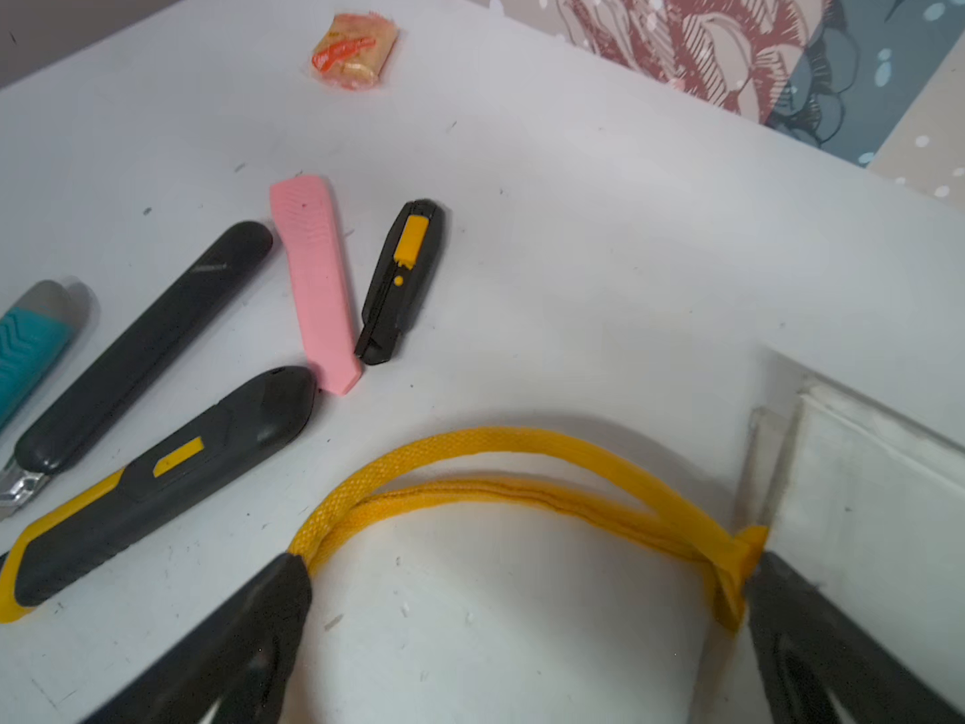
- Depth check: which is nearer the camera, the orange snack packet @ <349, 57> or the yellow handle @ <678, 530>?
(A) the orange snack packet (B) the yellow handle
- B
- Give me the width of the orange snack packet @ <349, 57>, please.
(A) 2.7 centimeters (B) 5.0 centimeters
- B
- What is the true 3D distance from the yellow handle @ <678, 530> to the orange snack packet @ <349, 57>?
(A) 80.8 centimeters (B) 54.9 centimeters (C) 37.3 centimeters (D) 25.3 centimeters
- C
